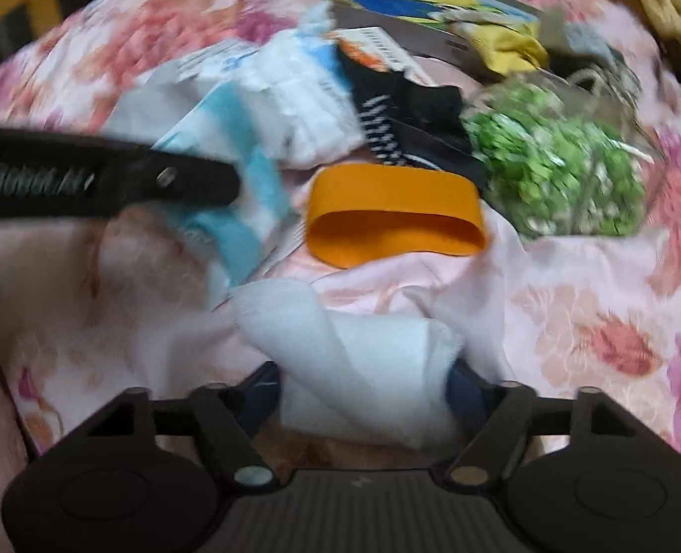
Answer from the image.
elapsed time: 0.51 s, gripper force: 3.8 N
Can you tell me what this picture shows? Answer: A black gripper is over a rolled or folded white cloth-like item on a pink floral fabric, with an orange band, crumpled packaging, a dark fabric item and a clear container of green pieces behind it.
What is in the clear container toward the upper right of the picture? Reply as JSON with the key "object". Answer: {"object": "small chopped-looking green pieces"}
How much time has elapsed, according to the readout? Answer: The elapsed time is 0.51 s.
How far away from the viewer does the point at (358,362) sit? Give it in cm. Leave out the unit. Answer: 12.7
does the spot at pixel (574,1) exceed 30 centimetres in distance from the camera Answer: yes
